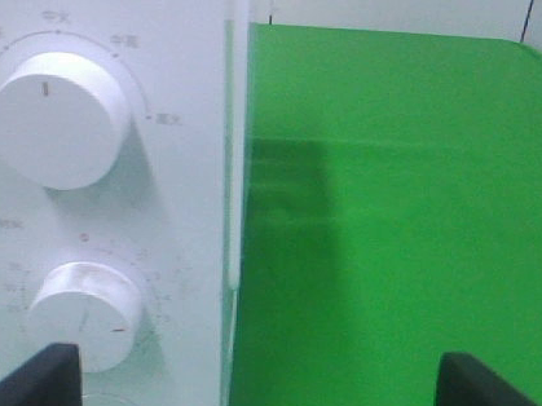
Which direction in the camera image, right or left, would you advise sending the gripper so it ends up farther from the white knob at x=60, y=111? right
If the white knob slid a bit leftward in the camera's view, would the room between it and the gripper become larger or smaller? larger
